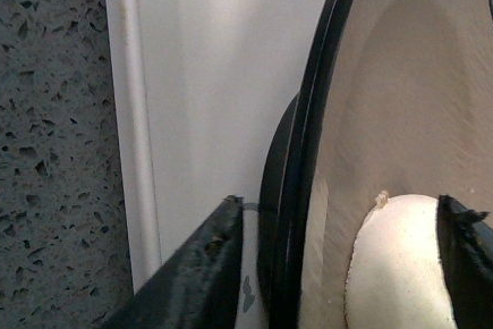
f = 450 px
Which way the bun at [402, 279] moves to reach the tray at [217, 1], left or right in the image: left.
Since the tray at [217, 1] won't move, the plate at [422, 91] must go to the left in the image to meet it.
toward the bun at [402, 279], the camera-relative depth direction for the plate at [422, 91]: closer
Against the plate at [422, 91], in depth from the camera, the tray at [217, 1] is closer.
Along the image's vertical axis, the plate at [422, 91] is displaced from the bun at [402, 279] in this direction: up.
